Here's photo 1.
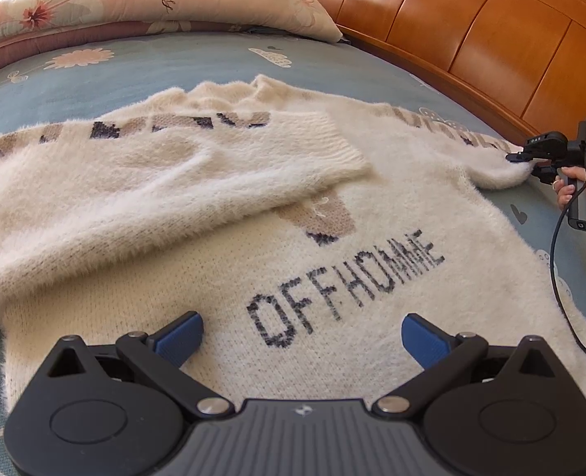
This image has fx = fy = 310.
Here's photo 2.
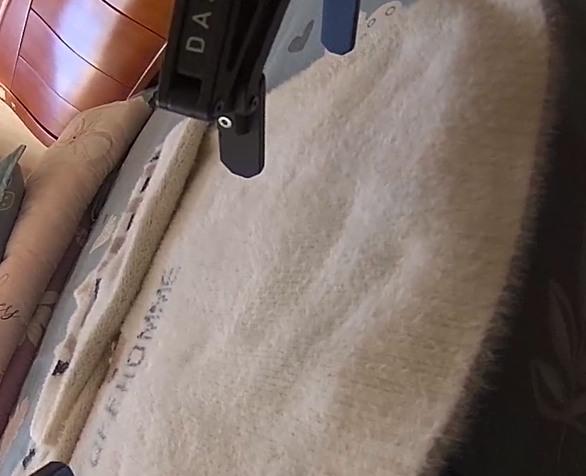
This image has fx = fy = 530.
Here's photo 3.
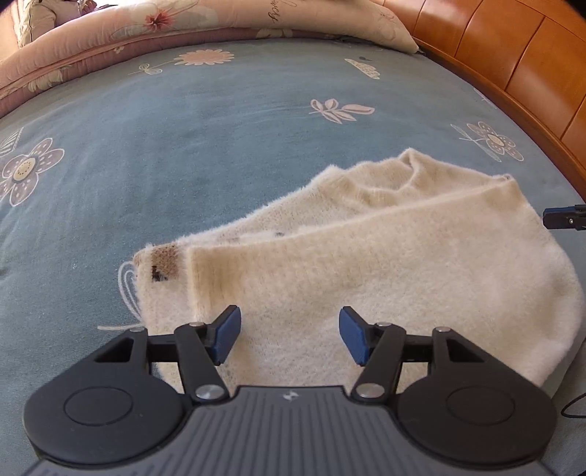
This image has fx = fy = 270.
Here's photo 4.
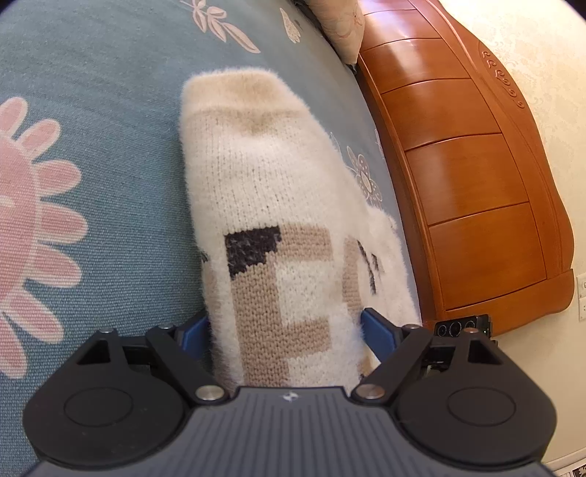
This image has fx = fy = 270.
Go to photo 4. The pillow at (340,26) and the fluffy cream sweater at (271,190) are 840 millimetres apart.
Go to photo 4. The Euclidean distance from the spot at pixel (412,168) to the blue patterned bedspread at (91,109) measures 846 millimetres.
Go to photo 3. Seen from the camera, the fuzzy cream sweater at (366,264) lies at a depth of 200 millimetres.
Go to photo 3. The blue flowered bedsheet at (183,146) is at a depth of 298 millimetres.
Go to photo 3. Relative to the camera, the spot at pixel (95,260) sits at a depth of 202 millimetres.
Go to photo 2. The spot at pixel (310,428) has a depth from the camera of 174 millimetres.
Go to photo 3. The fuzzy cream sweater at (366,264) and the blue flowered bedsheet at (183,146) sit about 252 millimetres from each other.
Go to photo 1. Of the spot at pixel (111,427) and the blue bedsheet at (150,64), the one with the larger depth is the blue bedsheet at (150,64).
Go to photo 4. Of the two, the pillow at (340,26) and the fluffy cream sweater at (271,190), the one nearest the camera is the fluffy cream sweater.
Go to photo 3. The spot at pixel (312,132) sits 342 millimetres from the camera.
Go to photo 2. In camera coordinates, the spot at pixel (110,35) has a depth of 1194 millimetres.
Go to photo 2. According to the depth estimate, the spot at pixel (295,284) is 232 millimetres from the camera.
